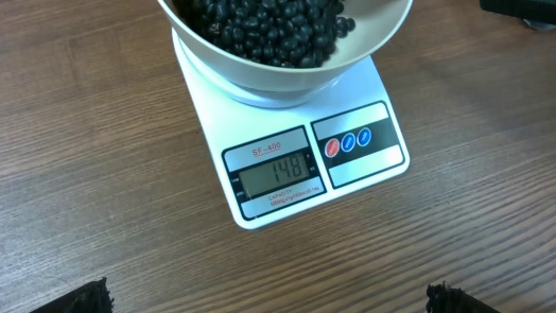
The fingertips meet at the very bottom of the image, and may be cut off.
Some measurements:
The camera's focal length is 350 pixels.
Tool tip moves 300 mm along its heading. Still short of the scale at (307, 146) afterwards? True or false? false
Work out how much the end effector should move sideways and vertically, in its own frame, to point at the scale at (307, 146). right 2.2 cm, down 2.1 cm
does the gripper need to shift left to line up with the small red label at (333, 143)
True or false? false
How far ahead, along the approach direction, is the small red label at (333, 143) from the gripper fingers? approx. 18.6 cm
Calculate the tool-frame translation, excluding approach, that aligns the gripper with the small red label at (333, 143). right 4.3 cm, down 2.1 cm
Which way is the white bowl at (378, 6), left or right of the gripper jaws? right
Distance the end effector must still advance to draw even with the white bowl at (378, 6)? approx. 20.2 cm
